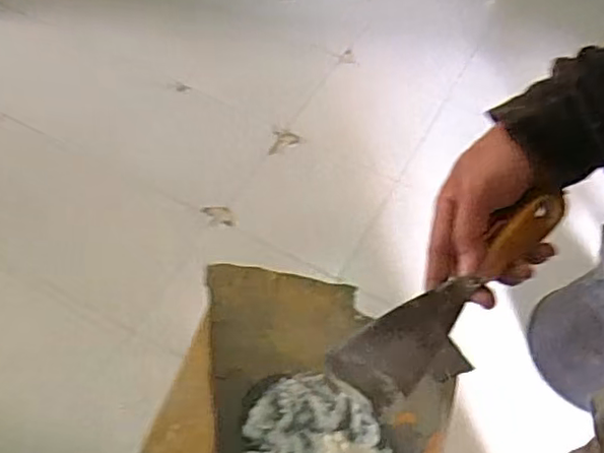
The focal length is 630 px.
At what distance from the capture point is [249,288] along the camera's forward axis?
72.6 cm

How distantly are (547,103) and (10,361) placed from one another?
117.9cm

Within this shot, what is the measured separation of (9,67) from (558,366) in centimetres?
150.8

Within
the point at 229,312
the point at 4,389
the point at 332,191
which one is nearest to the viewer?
the point at 229,312

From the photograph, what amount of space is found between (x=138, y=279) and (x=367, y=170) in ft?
1.94

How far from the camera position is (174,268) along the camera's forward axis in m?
1.37

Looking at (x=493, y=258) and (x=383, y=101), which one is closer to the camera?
(x=493, y=258)

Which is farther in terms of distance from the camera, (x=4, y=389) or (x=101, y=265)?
(x=101, y=265)

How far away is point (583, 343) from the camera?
45.55 inches

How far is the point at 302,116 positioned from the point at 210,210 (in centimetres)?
33.6

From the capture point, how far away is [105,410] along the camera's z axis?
1209mm

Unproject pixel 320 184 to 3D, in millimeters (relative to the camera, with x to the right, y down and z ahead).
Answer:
(45, -102, 1524)

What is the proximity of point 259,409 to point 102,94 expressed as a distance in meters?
1.24

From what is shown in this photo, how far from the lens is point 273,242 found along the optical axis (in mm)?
1434

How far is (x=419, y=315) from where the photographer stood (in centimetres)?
43.2

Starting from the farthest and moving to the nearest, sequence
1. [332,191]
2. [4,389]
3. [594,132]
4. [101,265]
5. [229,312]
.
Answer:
[332,191] → [101,265] → [4,389] → [229,312] → [594,132]

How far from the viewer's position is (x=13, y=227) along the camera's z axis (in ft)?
4.68

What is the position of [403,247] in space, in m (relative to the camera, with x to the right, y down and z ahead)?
(0.241, 0.049, 1.479)

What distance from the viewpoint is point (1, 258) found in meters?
1.38

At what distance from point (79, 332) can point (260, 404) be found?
0.76m

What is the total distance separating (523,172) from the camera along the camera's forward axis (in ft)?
1.34

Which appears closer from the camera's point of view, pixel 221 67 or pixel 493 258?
pixel 493 258

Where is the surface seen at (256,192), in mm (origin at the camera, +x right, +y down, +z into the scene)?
(-108, -81, 1501)
